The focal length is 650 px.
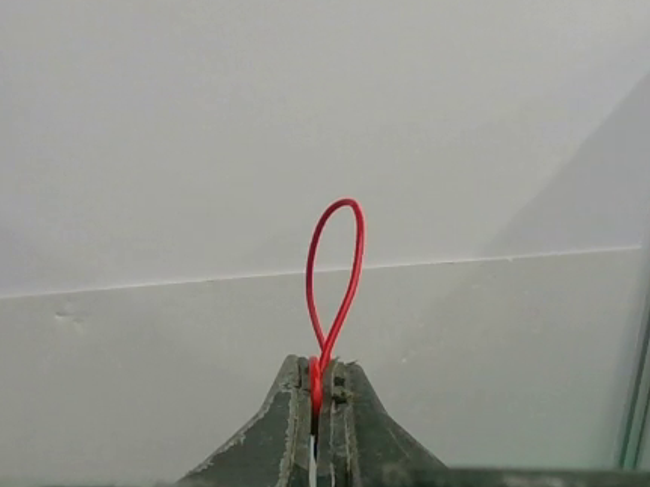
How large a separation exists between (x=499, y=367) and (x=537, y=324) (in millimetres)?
82

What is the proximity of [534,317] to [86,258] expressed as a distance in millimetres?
596

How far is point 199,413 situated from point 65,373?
14.8cm

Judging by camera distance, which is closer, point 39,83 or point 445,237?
point 39,83

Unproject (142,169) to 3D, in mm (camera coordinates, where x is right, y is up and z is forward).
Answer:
(-171, 68, 621)

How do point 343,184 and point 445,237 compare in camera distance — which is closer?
point 343,184

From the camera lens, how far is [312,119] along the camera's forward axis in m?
0.691

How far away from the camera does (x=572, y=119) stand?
85.8 centimetres

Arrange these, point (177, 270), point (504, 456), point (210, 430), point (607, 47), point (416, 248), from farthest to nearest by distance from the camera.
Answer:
point (504, 456) > point (607, 47) > point (416, 248) > point (210, 430) > point (177, 270)

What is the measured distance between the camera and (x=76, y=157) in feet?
1.943

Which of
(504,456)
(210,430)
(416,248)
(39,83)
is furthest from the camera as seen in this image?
(504,456)

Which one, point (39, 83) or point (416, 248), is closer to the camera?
point (39, 83)

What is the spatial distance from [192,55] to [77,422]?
372 millimetres

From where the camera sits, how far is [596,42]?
853 millimetres

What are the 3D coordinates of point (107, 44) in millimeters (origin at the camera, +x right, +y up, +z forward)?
(-190, 173, 588)

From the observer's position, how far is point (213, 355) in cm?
68.9

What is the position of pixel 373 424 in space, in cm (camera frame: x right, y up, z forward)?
(0.7, -2.8, 9.9)

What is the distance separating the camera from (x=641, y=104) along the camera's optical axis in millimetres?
915

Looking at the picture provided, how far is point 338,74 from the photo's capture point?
69.5 cm

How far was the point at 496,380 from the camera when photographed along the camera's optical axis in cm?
88.9

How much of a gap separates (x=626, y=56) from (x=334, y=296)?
51.9 centimetres

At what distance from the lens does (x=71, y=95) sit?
0.581 metres

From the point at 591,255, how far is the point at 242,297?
52.8cm
